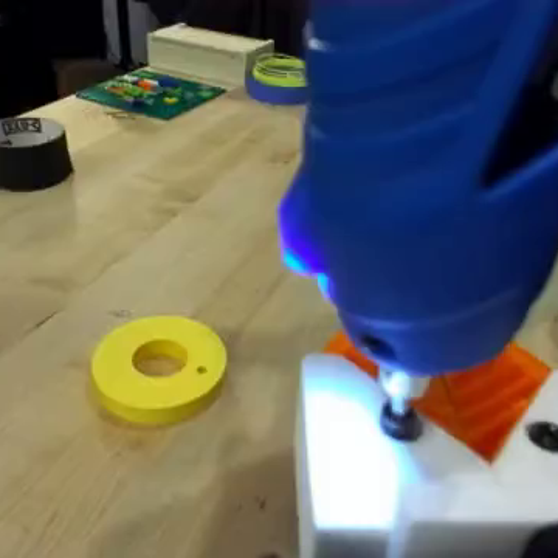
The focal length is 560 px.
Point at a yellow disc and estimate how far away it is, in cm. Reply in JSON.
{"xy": [151, 400], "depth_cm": 34.6}
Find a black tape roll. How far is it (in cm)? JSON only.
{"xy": [24, 141], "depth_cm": 57.6}
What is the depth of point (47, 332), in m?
0.410
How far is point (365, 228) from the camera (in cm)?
10.4
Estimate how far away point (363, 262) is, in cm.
11.0
